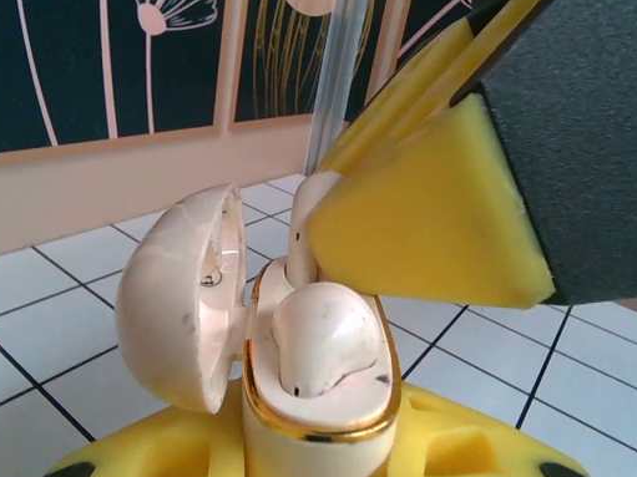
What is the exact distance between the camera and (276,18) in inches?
28.24

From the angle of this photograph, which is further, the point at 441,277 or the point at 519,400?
the point at 519,400

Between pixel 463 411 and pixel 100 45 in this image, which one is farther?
pixel 100 45

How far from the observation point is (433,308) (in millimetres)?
576

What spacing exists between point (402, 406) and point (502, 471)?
0.056ft

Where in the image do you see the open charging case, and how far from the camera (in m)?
[314, 421], 0.060 m

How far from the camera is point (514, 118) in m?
0.07

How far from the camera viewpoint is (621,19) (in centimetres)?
6.9

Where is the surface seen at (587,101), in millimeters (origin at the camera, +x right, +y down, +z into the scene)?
(38, -19, 71)

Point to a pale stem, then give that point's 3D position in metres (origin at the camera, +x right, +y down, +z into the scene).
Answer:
[299, 228], at (-0.004, -0.002, 0.095)

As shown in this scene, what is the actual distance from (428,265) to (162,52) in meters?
0.58

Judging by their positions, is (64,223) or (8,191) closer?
(8,191)

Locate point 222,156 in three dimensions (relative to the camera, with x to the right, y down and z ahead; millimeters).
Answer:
(-145, -124, 735)

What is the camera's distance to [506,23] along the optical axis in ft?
0.27

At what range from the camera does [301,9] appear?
2.487ft

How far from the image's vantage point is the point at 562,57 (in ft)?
0.23

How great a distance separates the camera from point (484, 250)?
0.249ft

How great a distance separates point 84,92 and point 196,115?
17.0cm
